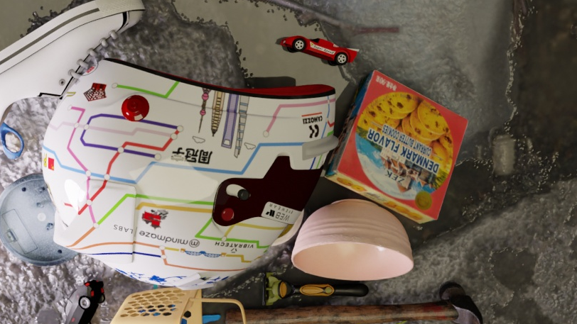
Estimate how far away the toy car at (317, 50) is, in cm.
79.5
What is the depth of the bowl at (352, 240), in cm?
82.0
